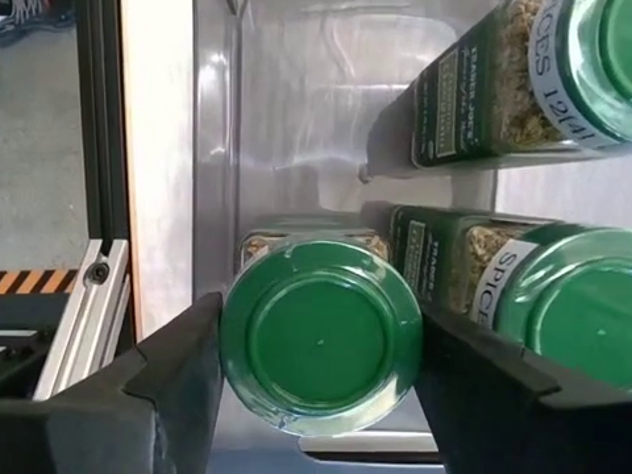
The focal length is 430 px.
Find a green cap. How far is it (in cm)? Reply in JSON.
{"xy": [242, 344], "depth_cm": 8.9}
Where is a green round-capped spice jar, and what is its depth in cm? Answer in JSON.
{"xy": [320, 344], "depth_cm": 8.8}
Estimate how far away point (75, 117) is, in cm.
107.6
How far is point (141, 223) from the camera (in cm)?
20.8
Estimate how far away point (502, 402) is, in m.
0.07
